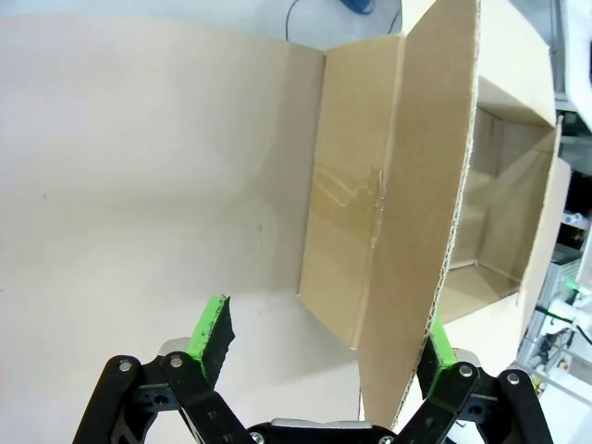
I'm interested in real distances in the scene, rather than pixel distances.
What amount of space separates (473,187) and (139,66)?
1.455ft

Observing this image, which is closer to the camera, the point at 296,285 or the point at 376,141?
the point at 376,141

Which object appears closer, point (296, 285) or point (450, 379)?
point (450, 379)

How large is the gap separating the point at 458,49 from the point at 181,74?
0.684ft

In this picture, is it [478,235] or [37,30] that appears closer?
[37,30]

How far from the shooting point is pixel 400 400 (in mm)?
128

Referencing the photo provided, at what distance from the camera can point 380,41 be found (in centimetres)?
21.7

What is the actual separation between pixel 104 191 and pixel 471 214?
467mm

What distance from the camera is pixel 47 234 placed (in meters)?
0.218

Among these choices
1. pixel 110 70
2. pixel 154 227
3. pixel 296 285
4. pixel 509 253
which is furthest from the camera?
pixel 509 253

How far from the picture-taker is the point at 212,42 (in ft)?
0.788

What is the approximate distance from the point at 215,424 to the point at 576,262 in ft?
6.844

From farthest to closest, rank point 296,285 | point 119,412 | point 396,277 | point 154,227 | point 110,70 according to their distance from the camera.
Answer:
1. point 296,285
2. point 154,227
3. point 110,70
4. point 396,277
5. point 119,412

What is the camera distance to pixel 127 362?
0.090m

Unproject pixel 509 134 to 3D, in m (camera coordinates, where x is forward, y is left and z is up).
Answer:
(0.440, -0.335, 0.145)

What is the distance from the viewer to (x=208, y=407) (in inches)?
3.00

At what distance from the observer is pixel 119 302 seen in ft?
0.858

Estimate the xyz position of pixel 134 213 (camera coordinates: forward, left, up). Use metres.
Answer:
(0.250, 0.131, 0.011)

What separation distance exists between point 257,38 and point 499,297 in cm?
39.8

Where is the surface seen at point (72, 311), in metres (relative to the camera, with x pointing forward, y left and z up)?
(0.241, 0.195, -0.074)

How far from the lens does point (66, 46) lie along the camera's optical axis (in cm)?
18.5

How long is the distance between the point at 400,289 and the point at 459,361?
0.209ft

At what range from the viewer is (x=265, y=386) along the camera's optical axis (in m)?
0.365
